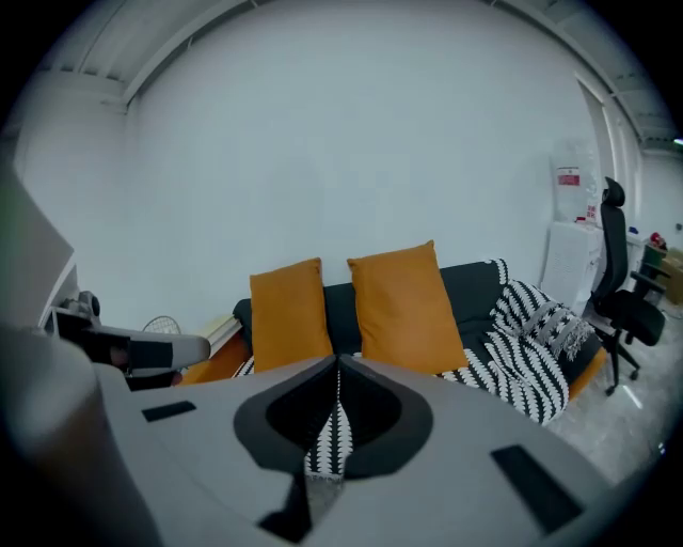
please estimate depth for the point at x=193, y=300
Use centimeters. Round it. 97
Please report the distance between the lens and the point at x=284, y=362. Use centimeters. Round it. 59
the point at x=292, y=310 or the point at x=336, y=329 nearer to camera point at x=292, y=310
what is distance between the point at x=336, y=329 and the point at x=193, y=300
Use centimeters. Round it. 112
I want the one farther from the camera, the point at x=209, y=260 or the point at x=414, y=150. point at x=209, y=260
